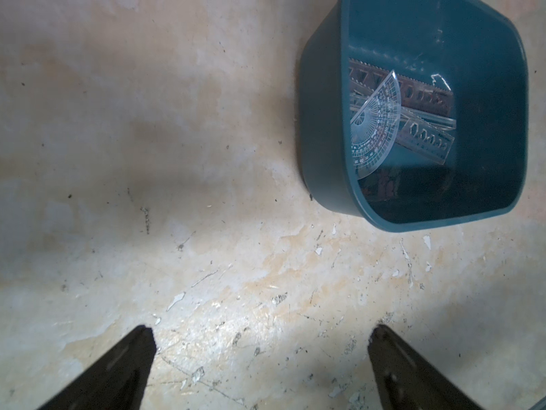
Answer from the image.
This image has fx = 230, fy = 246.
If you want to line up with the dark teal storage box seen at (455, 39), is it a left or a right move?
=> right
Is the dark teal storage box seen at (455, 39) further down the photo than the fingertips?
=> no
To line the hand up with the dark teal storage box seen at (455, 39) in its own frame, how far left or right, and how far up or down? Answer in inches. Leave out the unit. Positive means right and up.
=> 7.1, 4.8
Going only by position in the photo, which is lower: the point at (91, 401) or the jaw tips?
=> the point at (91, 401)
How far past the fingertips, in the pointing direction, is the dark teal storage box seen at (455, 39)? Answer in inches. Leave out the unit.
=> 7.8
